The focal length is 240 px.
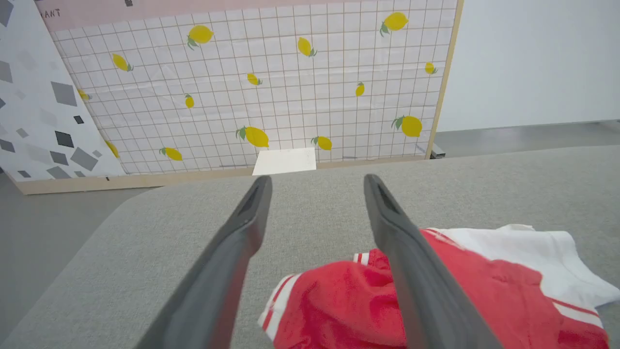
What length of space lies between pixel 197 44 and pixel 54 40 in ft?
1.484

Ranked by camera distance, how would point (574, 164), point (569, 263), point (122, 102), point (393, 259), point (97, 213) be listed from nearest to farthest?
1. point (393, 259)
2. point (569, 263)
3. point (574, 164)
4. point (122, 102)
5. point (97, 213)

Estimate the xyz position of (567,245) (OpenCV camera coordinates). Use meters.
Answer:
(0.256, 0.078, 0.220)

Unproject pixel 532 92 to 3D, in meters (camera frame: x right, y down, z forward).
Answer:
(1.014, -0.337, 1.033)

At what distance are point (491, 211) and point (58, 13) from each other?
1.156 metres

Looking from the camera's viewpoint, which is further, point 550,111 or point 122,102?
point 550,111

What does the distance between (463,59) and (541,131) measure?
630 millimetres

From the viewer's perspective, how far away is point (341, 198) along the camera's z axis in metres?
0.340

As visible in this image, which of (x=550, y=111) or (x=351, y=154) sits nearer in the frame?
(x=351, y=154)

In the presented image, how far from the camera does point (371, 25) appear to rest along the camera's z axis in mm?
714

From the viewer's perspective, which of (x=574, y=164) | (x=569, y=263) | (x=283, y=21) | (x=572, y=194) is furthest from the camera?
(x=283, y=21)

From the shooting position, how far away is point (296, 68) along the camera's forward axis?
77.4 cm

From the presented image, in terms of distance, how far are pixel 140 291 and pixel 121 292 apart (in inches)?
0.91

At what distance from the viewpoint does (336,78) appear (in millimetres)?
797

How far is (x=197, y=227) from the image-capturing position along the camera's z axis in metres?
0.315

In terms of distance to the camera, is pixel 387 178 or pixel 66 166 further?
pixel 66 166

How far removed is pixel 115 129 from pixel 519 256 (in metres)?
1.148

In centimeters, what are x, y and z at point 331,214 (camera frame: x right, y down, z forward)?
(2.9, 6.4, 31.2)

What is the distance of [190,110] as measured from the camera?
833mm

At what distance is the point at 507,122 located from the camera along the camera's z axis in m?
1.112

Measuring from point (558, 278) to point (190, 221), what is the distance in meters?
0.415

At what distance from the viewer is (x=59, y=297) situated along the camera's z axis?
0.251m

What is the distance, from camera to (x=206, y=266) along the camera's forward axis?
64mm
